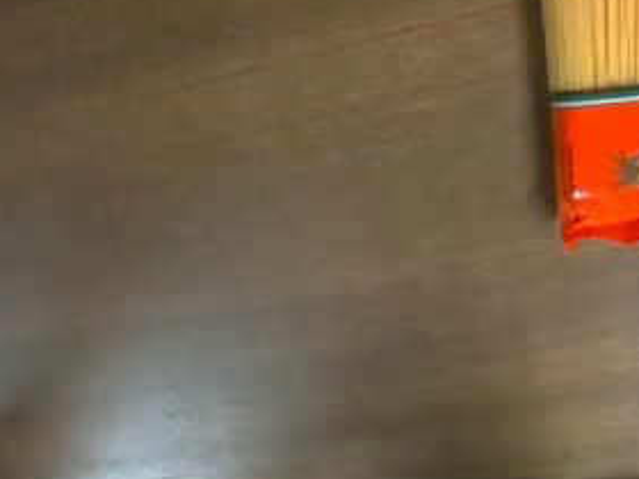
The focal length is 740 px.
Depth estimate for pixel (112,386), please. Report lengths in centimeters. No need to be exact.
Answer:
Approx. 43 centimeters.
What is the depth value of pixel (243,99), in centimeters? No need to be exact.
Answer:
Approx. 36 centimeters.
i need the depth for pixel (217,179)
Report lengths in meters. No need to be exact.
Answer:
Approx. 0.37 meters.
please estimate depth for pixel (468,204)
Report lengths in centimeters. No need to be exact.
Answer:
Approx. 33 centimeters.
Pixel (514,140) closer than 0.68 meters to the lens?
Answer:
Yes.
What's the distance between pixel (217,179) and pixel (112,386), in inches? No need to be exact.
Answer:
Approx. 5 inches.
